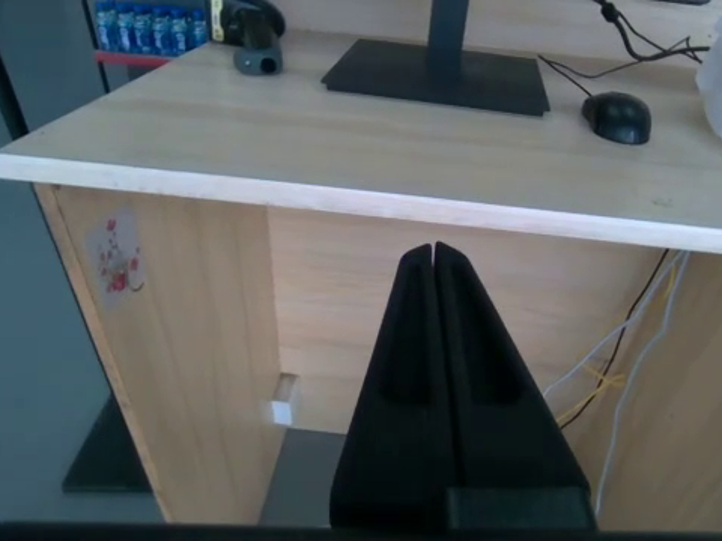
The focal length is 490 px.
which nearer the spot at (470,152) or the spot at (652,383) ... spot at (470,152)
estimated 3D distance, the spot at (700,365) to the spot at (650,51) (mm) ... 469
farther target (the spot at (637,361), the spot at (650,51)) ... spot at (637,361)
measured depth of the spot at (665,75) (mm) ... 585
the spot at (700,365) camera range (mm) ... 707
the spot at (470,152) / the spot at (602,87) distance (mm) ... 272
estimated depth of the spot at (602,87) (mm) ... 535
